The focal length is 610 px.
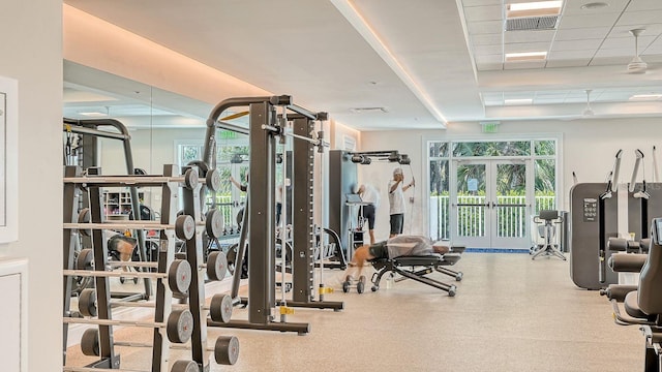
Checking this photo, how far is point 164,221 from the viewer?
3.13 m

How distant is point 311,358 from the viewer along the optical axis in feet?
13.7

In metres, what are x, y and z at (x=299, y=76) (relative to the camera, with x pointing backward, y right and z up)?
(-6.93, -0.36, 1.25)

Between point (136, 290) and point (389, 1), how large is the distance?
3694 millimetres

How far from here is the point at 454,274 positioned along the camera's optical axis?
798 cm

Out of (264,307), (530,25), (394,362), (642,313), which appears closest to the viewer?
(642,313)

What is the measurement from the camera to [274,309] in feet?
16.2

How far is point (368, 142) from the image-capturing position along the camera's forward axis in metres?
13.3

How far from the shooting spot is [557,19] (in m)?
5.94

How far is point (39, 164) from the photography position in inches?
45.5

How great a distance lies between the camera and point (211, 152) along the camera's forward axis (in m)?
5.02

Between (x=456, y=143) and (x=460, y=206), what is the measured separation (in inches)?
53.2

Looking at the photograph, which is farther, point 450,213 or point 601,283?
point 450,213

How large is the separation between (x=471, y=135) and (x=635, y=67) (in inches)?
250

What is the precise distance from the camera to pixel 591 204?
7094 mm

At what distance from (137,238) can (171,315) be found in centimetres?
265

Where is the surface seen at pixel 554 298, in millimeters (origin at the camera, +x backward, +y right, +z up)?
(-6594, 2437, -1221)

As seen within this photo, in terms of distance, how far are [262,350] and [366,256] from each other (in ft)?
9.28

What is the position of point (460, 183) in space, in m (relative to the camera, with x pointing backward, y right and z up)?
(-12.91, 2.77, 0.06)

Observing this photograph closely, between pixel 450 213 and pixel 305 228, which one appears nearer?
pixel 305 228

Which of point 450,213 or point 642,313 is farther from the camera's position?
point 450,213

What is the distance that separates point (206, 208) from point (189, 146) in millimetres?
1018

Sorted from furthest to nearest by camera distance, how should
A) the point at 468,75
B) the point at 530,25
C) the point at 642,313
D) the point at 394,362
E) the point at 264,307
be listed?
the point at 468,75 → the point at 530,25 → the point at 264,307 → the point at 394,362 → the point at 642,313
